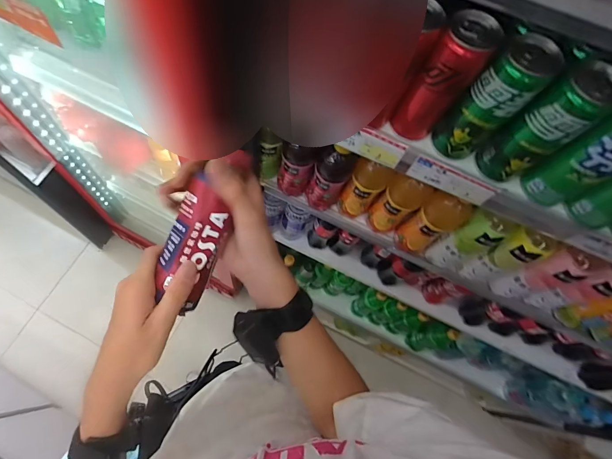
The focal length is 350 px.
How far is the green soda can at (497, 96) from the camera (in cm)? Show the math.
Edges: (438, 152), (551, 39)
Actual size ≈ 18.1 cm
Size in the image = √((551 - 438)² + (152 - 39)²) = 160 px
Depth = focal length × actual size / size in the image = 350 × 18.1 / 160 = 39.6 cm
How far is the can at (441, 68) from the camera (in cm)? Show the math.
Edges: (487, 14), (402, 137)
Actual size ≈ 17.4 cm
Size in the image = √((487 - 402)² + (137 - 14)²) = 150 px
Depth = focal length × actual size / size in the image = 350 × 17.4 / 150 = 40.6 cm
